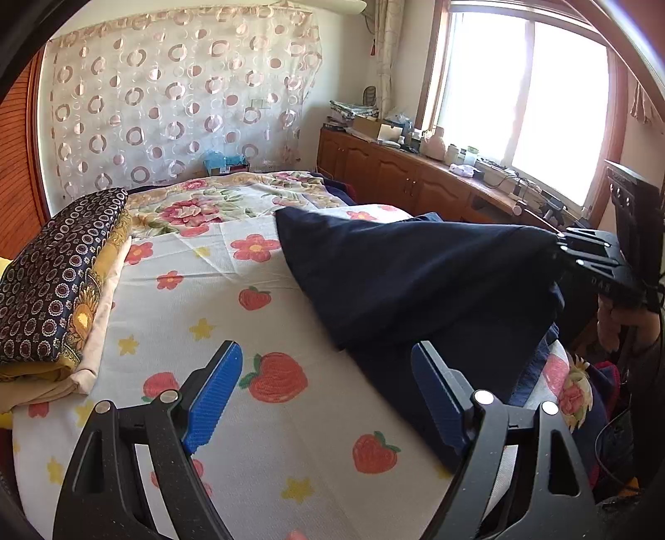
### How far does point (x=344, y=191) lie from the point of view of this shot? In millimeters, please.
Around 1330 millimeters.

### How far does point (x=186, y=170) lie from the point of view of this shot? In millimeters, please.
Around 1624 millimeters.

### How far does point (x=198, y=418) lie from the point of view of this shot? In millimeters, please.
Around 66 millimeters.

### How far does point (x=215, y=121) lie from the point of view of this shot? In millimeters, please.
Around 1525 millimeters.

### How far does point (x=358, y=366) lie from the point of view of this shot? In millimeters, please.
Around 208 millimeters.

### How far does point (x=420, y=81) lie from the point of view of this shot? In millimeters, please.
Around 1443 millimeters.

